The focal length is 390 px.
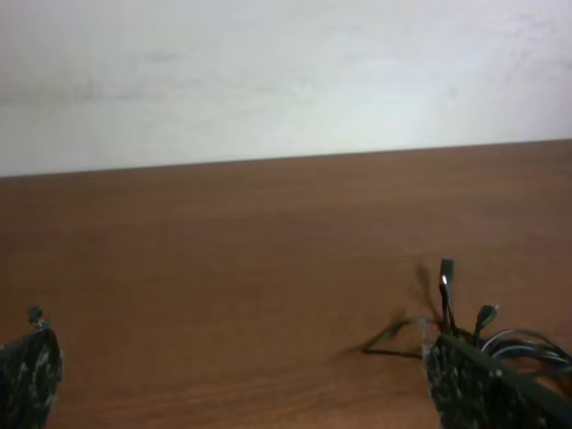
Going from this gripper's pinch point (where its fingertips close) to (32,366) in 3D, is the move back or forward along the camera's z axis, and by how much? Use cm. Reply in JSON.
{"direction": "back", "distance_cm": 1.7}

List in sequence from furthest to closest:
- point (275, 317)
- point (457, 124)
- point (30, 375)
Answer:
point (457, 124)
point (275, 317)
point (30, 375)

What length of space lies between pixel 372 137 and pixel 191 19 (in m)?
0.342

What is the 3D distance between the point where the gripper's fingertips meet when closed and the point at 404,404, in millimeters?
280

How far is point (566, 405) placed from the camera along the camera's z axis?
6.7 cm

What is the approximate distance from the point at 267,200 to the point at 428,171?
0.270m

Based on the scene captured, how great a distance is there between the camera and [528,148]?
27.83 inches

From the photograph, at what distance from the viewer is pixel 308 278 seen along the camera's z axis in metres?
0.433

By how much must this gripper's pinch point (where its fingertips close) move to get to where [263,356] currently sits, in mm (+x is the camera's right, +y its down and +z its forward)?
(-11, 96, 256)

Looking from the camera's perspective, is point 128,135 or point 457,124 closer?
point 128,135

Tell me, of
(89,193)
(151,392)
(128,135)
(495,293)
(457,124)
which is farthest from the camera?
(457,124)

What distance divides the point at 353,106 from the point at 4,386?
618mm

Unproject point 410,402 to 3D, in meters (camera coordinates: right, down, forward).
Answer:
(0.102, 0.154, 0.326)

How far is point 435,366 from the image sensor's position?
0.099 m

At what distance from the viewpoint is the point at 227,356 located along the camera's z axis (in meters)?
0.349

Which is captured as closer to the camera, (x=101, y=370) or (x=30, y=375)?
(x=30, y=375)

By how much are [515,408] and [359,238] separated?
16.60 inches

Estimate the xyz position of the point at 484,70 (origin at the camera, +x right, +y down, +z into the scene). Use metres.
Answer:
(0.311, -0.226, 0.635)

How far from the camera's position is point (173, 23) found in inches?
19.89

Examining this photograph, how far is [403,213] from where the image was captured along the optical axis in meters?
0.536

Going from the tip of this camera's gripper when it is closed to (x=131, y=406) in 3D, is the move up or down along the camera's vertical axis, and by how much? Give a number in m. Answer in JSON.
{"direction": "down", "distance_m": 0.124}

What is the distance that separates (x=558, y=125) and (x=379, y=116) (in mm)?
339

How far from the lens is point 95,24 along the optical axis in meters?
0.486

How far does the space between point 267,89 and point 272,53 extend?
5.4 centimetres

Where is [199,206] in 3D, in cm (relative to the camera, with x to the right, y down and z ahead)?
(-12.1, -1.1, 53.3)

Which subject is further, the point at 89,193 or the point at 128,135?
the point at 128,135

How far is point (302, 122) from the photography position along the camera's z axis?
2.057 feet
